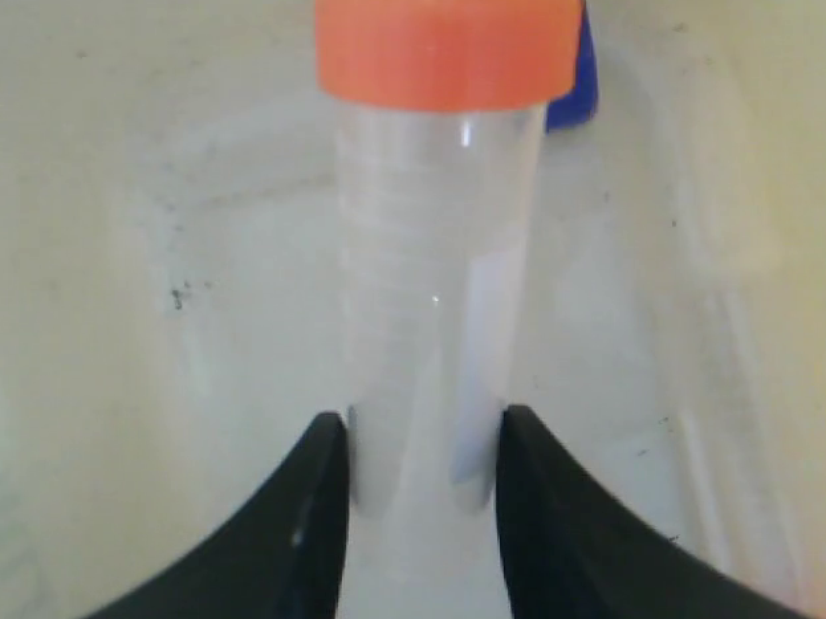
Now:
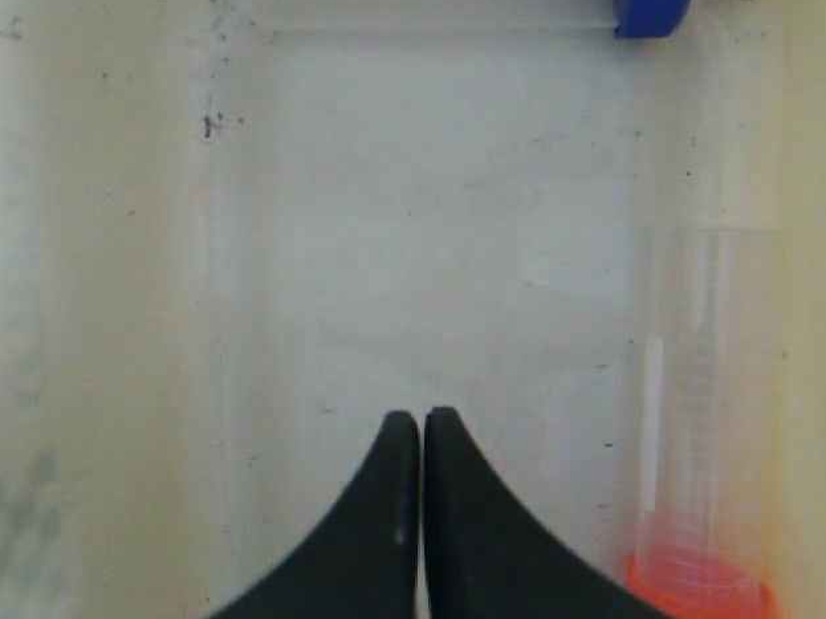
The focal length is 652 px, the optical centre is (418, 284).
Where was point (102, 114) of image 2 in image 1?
[60, 323]
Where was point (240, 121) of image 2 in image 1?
[208, 285]
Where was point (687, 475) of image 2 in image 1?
[774, 551]
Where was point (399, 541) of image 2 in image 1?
on the gripper
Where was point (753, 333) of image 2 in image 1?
[800, 374]
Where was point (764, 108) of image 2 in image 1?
[734, 133]
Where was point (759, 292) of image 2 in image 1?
[792, 328]
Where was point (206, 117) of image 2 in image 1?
[173, 290]
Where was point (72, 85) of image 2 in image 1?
[18, 307]
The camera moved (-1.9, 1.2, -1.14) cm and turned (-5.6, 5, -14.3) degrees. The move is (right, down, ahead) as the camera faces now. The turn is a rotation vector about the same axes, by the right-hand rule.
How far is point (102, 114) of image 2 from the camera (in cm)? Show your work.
Same point in image 1: (60, 323)
Lens distortion: small
Without the rotation = (60, 323) rotated by (5.6, -5, 14.3) degrees = (-10, 158)
Shift in x = -10 - 102 = -112 px
Pixels from centre = -10 - 418 = -428 px
Depth = (focal length · move right - pixels from centre · move ahead) / shift = (652 · (-1.9) - (-428) · (-1.14)) / (-112) = (-1238.8 - 487.92) / (-112) = -1726.72 / (-112) = 15.4 cm
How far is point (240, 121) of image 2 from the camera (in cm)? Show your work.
Same point in image 1: (208, 285)
Lens distortion: small
Without the rotation = (208, 285) rotated by (5.6, -5, 14.3) degrees = (156, 159)
Shift in x = 156 - 240 = -84 px
Pixels from centre = 156 - 418 = -262 px
Depth = (focal length · move right - pixels from centre · move ahead) / shift = (652 · (-1.9) - (-262) · (-1.14)) / (-84) = (-1238.8 - 298.68) / (-84) = -1537.48 / (-84) = 18.3 cm
